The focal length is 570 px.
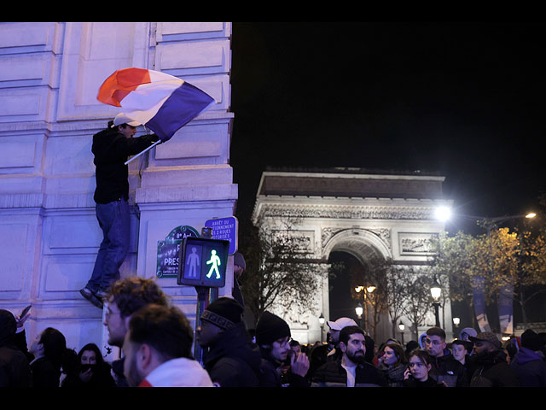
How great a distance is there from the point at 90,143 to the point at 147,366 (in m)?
6.56

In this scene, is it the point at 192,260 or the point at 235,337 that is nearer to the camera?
the point at 235,337

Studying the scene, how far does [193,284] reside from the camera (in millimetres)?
5500

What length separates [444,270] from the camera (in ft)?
145

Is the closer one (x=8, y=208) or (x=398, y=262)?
(x=8, y=208)

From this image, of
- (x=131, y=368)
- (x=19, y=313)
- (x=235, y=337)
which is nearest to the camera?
(x=131, y=368)

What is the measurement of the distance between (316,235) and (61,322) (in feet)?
152

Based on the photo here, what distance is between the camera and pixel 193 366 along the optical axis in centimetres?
245

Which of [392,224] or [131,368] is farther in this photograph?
[392,224]

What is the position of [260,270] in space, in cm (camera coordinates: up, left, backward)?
(-383, 73, -3331)

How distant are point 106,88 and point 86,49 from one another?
1842mm

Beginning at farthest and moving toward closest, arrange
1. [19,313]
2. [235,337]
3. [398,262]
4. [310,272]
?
[398,262]
[310,272]
[19,313]
[235,337]

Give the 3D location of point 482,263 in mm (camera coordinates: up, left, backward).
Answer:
(-3901, -13981, -37875)

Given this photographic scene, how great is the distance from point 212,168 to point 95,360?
3279 millimetres

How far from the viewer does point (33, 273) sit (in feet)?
25.7

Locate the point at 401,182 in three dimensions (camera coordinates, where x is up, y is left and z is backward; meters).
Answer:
(2.25, -12.79, -56.53)

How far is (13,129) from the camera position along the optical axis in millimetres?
8461

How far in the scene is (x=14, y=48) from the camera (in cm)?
889

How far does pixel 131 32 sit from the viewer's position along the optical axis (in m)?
9.19

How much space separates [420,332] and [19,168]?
49489 mm

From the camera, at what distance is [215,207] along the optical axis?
7949mm

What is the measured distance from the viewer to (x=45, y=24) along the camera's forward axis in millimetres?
9023

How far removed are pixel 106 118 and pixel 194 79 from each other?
145 centimetres
